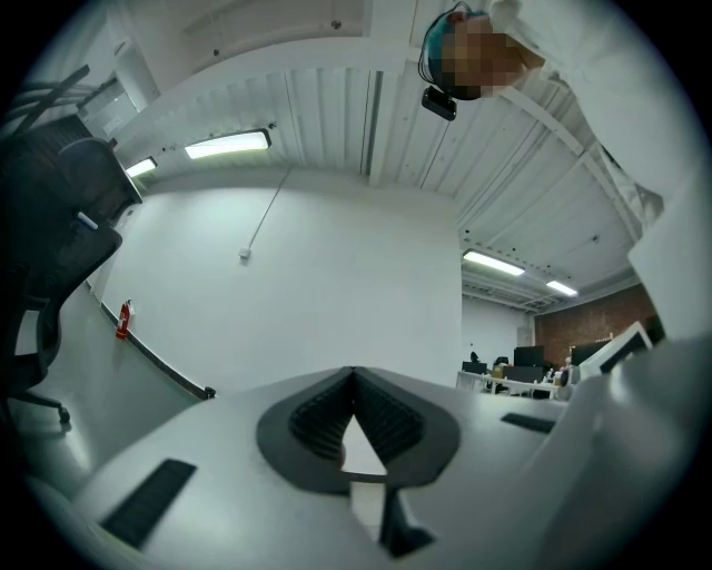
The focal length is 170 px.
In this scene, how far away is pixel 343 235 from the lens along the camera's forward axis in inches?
54.87

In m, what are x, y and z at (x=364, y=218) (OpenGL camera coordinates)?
(0.079, 0.608, -1.460)

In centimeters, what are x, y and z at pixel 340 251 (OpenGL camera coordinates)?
(-12.0, 28.3, -134.8)

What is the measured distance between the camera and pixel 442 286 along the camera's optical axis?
1311 mm

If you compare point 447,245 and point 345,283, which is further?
point 447,245

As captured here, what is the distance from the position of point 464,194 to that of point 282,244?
2.04 metres

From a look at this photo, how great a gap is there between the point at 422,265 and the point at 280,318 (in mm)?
1201

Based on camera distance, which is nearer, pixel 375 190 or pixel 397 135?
pixel 397 135

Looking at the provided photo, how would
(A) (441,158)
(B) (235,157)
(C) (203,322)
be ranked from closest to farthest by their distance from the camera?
(C) (203,322) → (A) (441,158) → (B) (235,157)

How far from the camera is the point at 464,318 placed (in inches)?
150.30

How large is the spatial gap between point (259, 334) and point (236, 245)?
0.84 metres

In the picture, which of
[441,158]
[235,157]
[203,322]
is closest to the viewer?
[203,322]

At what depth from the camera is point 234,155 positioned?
1496 mm

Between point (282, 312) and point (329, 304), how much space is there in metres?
0.36

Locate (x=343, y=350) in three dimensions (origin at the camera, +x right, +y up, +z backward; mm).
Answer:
(-87, -449, -1121)

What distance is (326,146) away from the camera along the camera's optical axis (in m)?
1.42

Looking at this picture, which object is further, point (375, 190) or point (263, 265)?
point (375, 190)

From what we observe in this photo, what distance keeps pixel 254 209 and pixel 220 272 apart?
2.272ft

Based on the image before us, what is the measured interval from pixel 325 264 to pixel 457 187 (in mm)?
1690

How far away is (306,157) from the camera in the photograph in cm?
156.0

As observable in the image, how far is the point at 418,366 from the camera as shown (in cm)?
111.1

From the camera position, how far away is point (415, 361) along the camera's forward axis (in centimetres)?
112.2

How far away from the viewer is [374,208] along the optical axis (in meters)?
1.51
